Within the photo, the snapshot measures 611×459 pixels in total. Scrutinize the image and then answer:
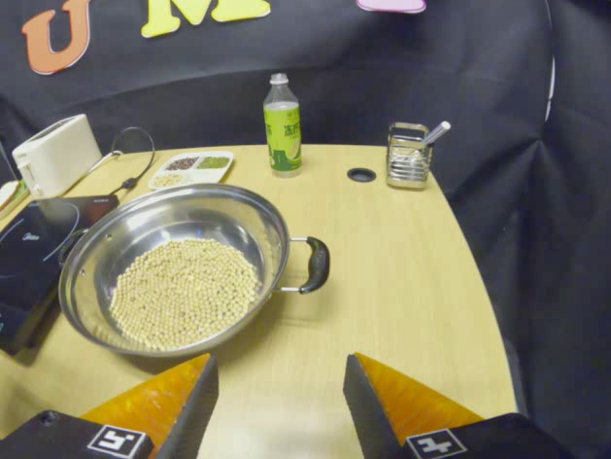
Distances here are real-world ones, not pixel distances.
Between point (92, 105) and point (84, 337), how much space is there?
2.829 feet

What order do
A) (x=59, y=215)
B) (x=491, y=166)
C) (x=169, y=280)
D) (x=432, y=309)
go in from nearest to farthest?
(x=432, y=309), (x=169, y=280), (x=59, y=215), (x=491, y=166)

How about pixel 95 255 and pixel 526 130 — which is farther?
pixel 526 130

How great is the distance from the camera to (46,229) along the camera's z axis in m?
0.394

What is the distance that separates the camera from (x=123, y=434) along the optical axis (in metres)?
0.058

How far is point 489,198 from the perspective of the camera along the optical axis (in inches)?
32.86

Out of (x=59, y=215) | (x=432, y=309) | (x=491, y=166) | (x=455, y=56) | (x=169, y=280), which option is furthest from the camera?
(x=491, y=166)

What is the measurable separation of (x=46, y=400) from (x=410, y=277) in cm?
47.4

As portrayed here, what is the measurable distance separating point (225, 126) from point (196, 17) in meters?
0.367

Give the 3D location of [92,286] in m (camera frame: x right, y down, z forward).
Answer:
(-0.259, 0.077, 0.312)

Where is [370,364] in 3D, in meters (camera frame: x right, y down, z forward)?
(0.030, 0.067, 0.125)

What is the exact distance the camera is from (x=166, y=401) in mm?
89

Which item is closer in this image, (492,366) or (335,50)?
(492,366)

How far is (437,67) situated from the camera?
63.5 centimetres

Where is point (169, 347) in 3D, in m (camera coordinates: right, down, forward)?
(-0.140, 0.139, 0.280)

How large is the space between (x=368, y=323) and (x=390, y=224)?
196mm

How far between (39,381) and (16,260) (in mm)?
234

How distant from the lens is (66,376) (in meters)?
0.240

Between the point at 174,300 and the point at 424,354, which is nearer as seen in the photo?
the point at 424,354

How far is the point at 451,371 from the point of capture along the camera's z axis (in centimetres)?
25.2

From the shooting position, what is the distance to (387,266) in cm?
38.0

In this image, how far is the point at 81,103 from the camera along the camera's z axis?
2.305 ft

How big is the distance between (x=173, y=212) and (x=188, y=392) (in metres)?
0.360
